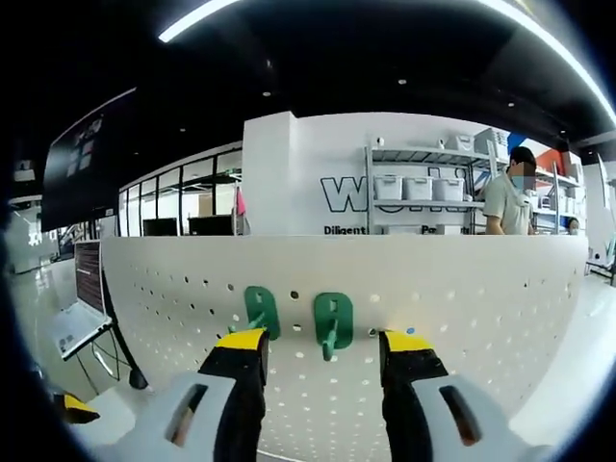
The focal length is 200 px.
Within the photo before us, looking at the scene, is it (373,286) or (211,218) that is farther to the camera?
(211,218)

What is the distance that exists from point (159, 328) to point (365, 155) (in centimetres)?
266.5

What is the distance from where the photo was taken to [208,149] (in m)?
3.357

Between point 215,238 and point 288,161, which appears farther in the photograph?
point 288,161

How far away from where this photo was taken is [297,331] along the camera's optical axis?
0.432 feet

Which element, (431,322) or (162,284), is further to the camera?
(162,284)

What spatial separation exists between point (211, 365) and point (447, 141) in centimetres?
307.9

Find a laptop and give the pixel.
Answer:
(82, 294)

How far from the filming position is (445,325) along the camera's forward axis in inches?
4.36

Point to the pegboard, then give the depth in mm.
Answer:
(462, 298), 106 mm

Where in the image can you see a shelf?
(423, 204)

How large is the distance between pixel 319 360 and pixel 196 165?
4.575 meters

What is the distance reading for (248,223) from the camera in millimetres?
2628

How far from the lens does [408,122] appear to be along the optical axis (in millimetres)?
2253

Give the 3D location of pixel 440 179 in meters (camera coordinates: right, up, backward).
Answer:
(1.275, 0.597, -1.811)

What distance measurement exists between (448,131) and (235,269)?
3.103 metres

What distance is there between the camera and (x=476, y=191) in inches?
85.75

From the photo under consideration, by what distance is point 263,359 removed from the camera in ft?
0.263

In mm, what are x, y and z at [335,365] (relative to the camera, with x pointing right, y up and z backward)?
(12, -96, -130)

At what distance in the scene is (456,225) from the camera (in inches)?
88.98

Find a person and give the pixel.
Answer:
[504, 196]
